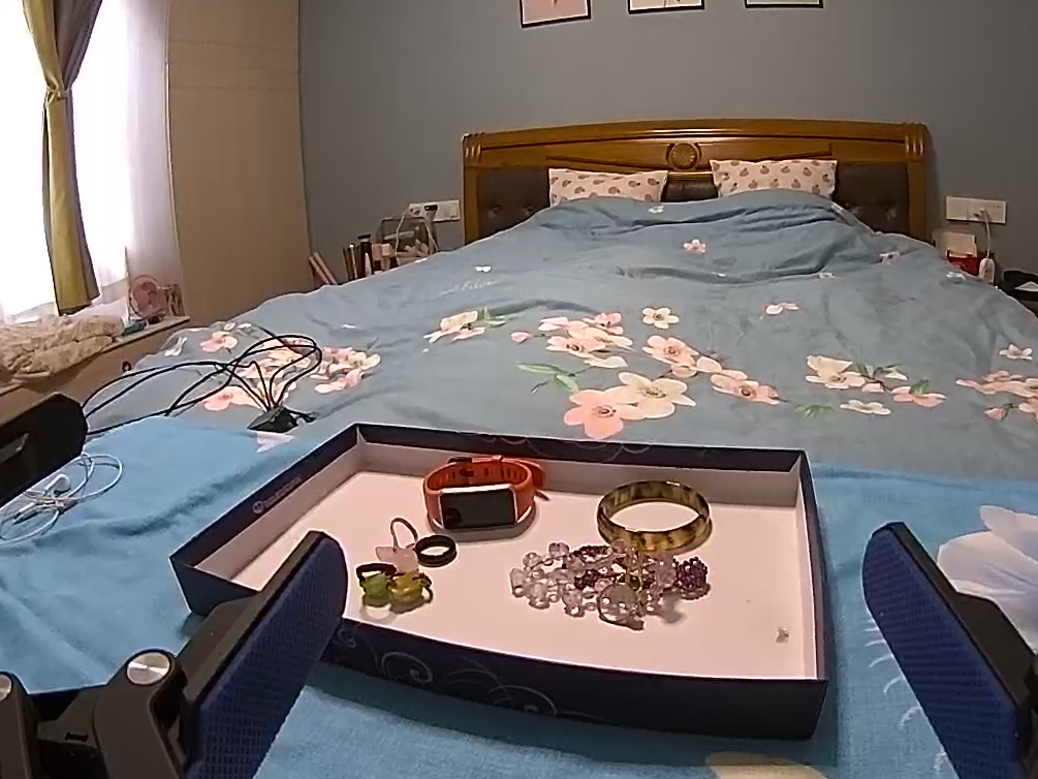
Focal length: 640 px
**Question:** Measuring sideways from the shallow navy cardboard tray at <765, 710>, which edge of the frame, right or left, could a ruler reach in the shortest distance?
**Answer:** right

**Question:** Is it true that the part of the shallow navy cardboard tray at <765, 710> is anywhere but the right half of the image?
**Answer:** no

